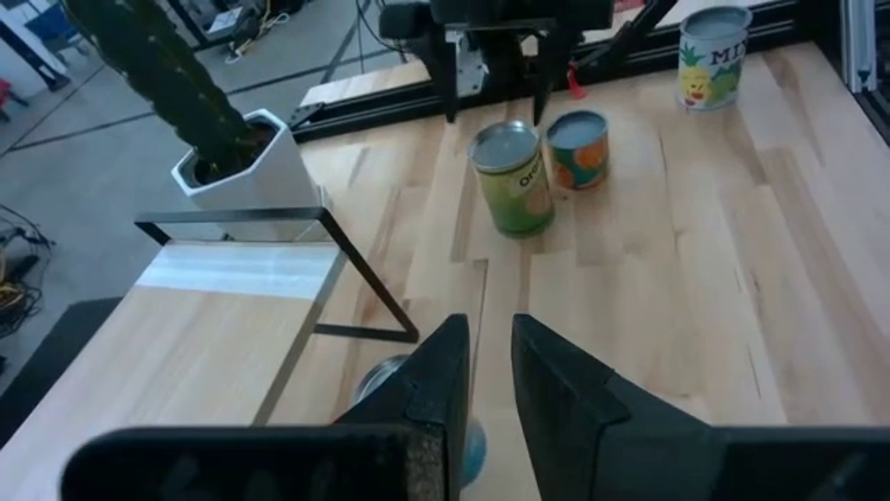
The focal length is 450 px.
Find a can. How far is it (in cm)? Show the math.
Location: (505, 146)
Opposite edges: (498, 124), (523, 236)
Span in the image = sqrt((523 - 498)^2 + (236 - 124)^2) = 115 px
True span: about 11.2 cm
Distance from the camera = focal length * true span / span in the image = 450 * 11.2 / 115 = 43.8 cm
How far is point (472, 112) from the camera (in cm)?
64.4
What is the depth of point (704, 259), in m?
0.389
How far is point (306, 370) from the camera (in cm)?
44.9
